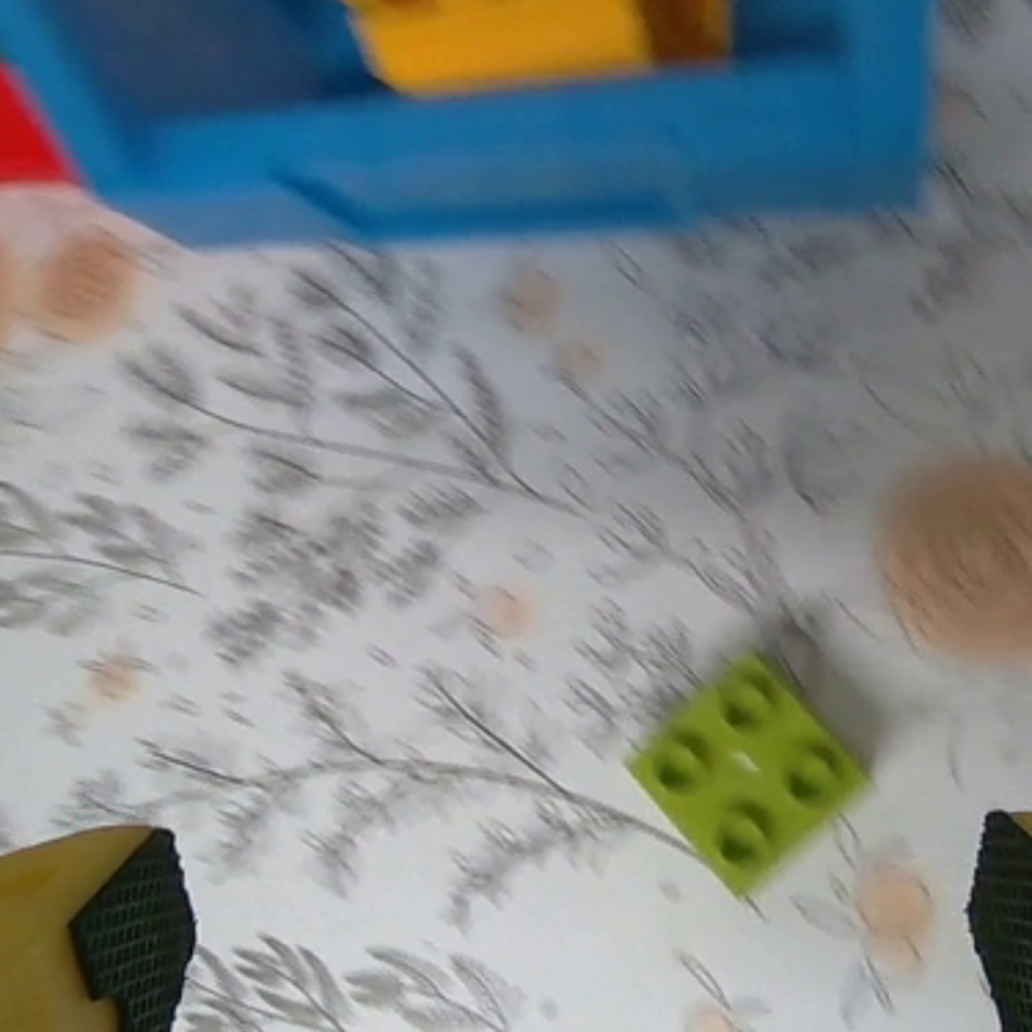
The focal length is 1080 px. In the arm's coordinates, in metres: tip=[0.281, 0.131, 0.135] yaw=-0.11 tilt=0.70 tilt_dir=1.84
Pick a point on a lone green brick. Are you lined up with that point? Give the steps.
Lone green brick: at (752, 769)
Going straight down, the gripper lands at: (744, 773)
Offset right in the image ≈ 0.002 m
Offset up in the image ≈ 0.001 m
Image right, in the arm's axes = (cos(yaw), sin(yaw)) = (cos(-0.11), sin(-0.11)) = (0.994, -0.110)
Image up, in the arm's axes = (-sin(yaw), cos(yaw)) = (0.110, 0.994)
Move = offset right × image right + offset up × image up = 0.002 × (0.994, -0.110) + 0.001 × (0.110, 0.994) = (0.002, 0.001) m
Target = tip + move = (0.281, 0.131) + (0.002, 0.001) = (0.283, 0.132) m
Length of the move = √(0.002² + 0.001²) = 0.002 m
Lined up (within 0.02 m)? 0.002 < 0.02, so yes
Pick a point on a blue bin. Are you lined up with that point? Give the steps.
Blue bin: at (504, 158)
Going straight down, the gripper lands at: (744, 773)
Offset right in the image ≈ -0.031 m
Offset up in the image ≈ 0.103 m
Image right, in the arm's axes = (cos(yaw), sin(yaw)) = (cos(-0.11), sin(-0.11)) = (0.994, -0.110)
Image up, in the arm's axes = (-sin(yaw), cos(yaw)) = (0.110, 0.994)
Move = offset right × image right + offset up × image up = -0.031 × (0.994, -0.110) + 0.103 × (0.110, 0.994) = (-0.019, 0.106) m
Target = tip + move = (0.281, 0.131) + (-0.019, 0.106) = (0.262, 0.237) m
Length of the move = √((-0.019)² + 0.106²) = 0.108 m
Lined up (within 0.02 m)? 0.108 ≥ 0.02, so no
